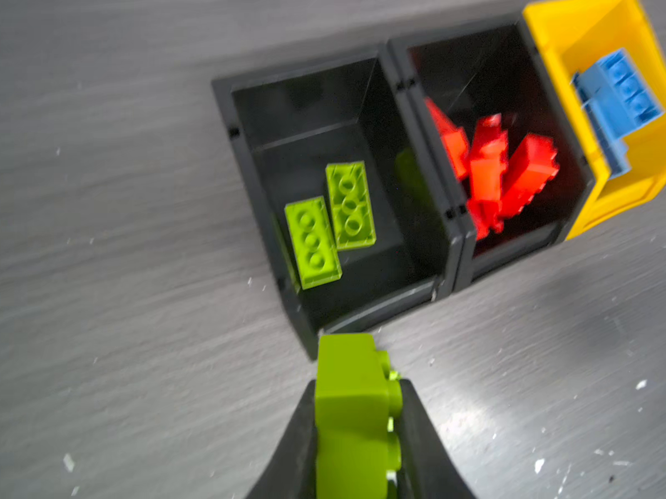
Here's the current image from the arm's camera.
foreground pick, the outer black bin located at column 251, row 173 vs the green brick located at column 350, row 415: The green brick
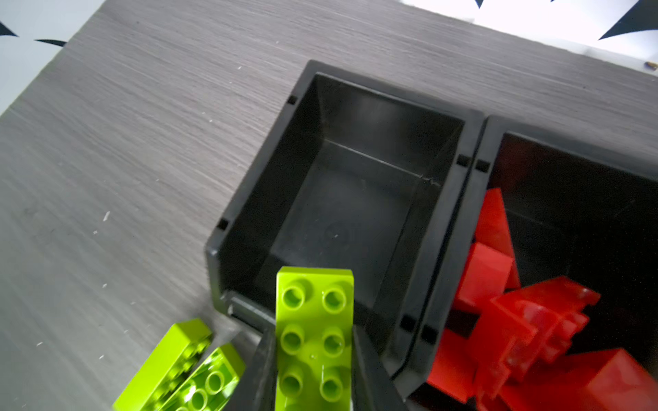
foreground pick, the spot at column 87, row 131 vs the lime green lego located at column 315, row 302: The lime green lego located at column 315, row 302
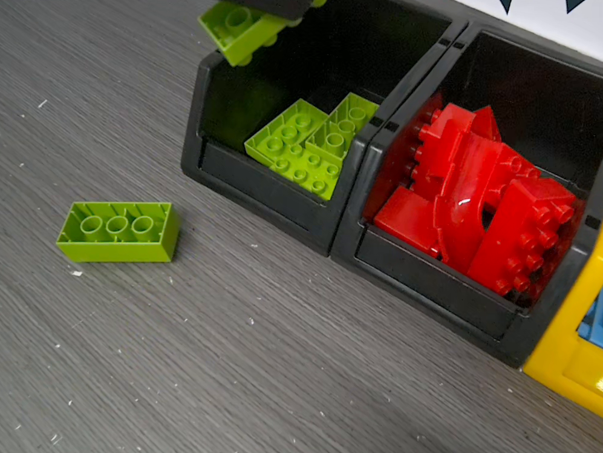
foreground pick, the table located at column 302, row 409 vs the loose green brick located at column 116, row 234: The table
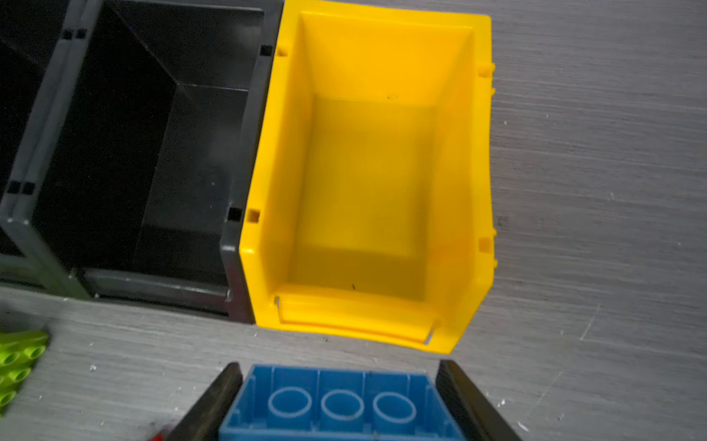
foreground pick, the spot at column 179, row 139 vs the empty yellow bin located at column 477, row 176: The empty yellow bin located at column 477, row 176
